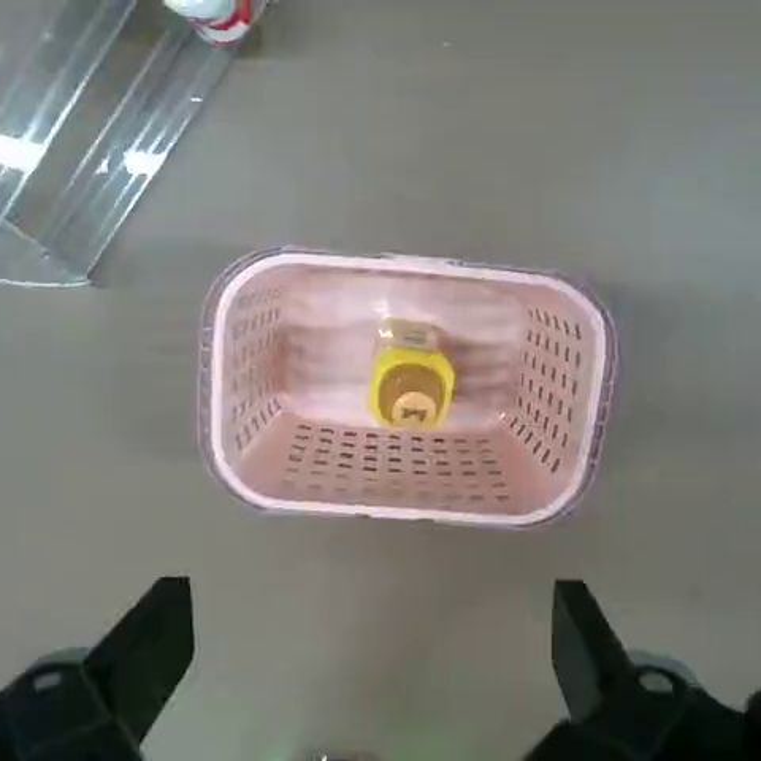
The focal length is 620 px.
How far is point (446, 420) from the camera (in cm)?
63.2
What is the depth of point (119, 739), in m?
0.08
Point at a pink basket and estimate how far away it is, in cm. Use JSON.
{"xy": [290, 436], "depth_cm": 57.6}
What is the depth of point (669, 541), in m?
0.68
